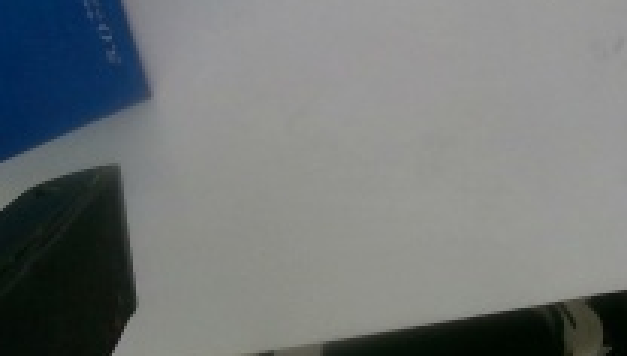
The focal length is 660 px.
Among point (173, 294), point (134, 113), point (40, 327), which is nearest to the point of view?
point (40, 327)

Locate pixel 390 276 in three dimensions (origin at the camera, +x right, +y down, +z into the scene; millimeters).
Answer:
(39, 48, 326)

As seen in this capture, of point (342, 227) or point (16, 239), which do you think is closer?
point (16, 239)

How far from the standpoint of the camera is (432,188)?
0.311 metres

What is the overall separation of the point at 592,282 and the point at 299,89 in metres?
0.170

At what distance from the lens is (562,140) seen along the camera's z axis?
0.297 m

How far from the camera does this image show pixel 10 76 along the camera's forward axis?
209mm

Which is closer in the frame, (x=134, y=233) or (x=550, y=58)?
(x=550, y=58)

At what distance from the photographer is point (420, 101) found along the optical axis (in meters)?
0.299

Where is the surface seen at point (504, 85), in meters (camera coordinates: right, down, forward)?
(0.088, -0.042, 0.293)

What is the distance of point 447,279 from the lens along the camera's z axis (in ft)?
1.059

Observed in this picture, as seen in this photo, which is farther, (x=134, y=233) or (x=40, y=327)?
(x=134, y=233)

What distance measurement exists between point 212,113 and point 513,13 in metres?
0.146

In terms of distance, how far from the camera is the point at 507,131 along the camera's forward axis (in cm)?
29.9

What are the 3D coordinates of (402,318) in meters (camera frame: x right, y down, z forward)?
(0.046, 0.071, 0.332)

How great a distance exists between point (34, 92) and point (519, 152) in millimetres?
206

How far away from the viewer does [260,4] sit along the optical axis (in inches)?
11.63

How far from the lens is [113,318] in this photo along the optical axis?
94mm

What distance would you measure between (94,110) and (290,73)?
0.089m

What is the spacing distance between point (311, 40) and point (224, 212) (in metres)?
0.095

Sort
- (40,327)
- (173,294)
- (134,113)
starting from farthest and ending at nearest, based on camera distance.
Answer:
(173,294) > (134,113) > (40,327)

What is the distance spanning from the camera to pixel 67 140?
1.069 feet

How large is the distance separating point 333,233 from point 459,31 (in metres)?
0.114
